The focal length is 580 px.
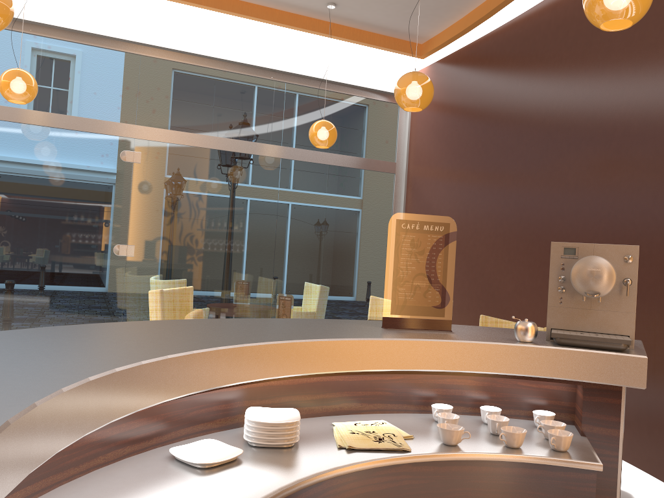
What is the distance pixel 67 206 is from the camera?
19.3 feet

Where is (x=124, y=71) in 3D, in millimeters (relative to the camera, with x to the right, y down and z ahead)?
(-2201, -1878, 6090)

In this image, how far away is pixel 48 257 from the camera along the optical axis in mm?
5817

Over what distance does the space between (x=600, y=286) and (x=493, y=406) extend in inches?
20.8

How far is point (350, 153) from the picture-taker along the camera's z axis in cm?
714

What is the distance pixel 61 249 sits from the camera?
19.2 ft

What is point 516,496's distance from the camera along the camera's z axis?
1612 millimetres

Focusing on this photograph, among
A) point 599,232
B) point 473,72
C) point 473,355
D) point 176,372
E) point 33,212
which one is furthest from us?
point 473,72

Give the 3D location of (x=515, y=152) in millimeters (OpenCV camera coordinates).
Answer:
(1737, -916, 5433)

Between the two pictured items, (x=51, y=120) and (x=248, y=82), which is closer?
(x=51, y=120)

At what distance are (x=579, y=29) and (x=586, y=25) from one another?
88 millimetres

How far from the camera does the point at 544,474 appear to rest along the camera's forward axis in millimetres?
1608

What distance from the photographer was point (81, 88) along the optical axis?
593 cm

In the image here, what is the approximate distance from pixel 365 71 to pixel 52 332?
6262mm

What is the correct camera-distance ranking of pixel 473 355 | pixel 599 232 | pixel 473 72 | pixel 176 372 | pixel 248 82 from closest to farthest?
pixel 176 372, pixel 473 355, pixel 599 232, pixel 473 72, pixel 248 82

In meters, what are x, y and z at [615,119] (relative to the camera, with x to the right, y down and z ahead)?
(2.08, -0.95, 4.23)

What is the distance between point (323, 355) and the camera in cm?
165

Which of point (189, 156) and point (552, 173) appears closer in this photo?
point (552, 173)

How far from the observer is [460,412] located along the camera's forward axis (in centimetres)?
200

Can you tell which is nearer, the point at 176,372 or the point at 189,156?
the point at 176,372

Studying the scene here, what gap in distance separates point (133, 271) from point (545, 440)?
519cm

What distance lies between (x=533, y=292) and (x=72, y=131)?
4.78 metres

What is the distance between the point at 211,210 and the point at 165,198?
1.69ft
